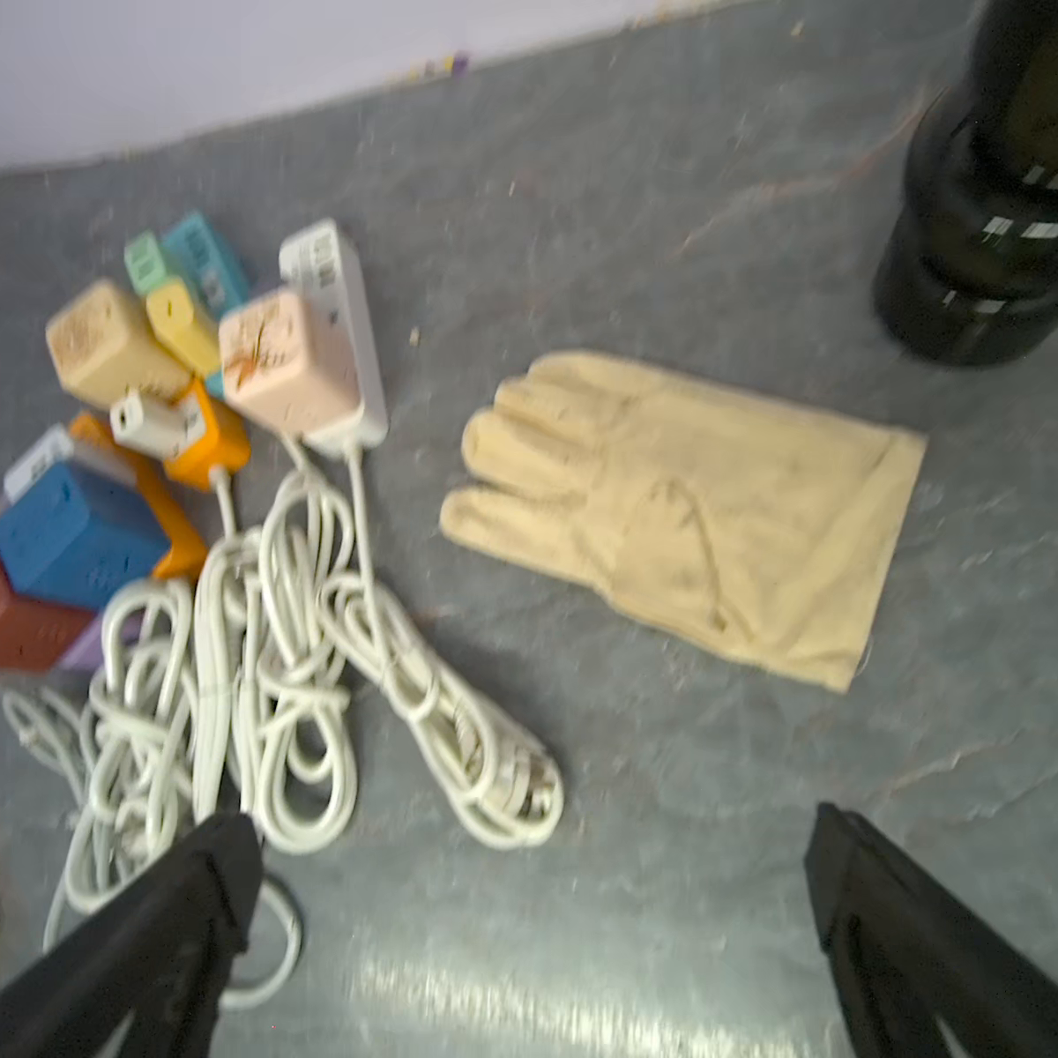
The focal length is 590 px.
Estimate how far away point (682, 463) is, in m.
0.34
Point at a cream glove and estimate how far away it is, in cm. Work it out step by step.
Pixel: (719, 504)
Opposite edges: (463, 440), (887, 565)
Span in the image = √((887 - 463)² + (565 - 440)²) = 442 px
Real span ≈ 24.5 cm
Distance from the camera = focal length · real span / span in the image = 590 · 24.5 / 442 = 32.7 cm
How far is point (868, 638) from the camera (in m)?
0.30
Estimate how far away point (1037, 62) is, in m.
0.18
